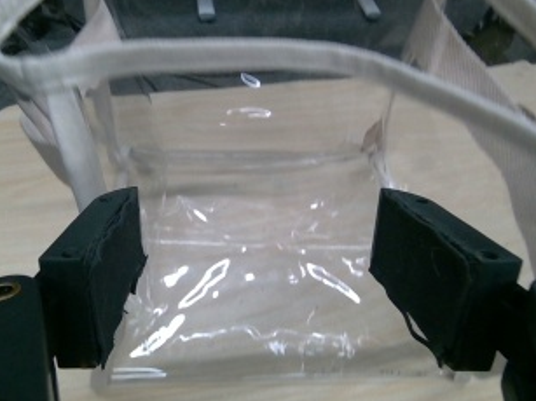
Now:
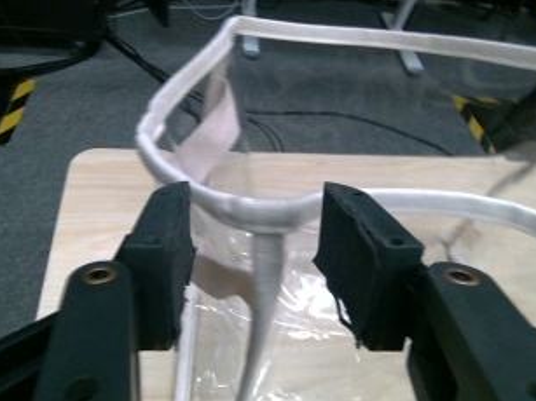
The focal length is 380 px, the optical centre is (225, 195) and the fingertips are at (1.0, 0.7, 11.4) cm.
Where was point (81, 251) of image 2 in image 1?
[4, 201]
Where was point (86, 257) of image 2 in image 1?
[9, 204]
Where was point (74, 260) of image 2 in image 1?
out of view
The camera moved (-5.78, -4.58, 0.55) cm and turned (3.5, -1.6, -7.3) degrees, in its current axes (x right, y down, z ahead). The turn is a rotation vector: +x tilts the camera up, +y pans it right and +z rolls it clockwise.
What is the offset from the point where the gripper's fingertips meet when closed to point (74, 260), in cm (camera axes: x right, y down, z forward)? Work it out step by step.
Match in image 1: out of view, so can't triangulate
Estimated depth ≈ 31.0 cm
Right of the camera = (x - centre x) · depth / focal length = (74 - 225) · 31.0 / 380 = -12.3 cm
Down from the camera = (y - centre y) · depth / focal length = (260 - 195) · 31.0 / 380 = 5.3 cm
Offset = (right, down, depth) - fingertips = (-12.3, 5.3, 31.0) - (1.0, 0.7, 11.4) = (-13.3, 4.6, 19.6) cm
Between the fingers? no
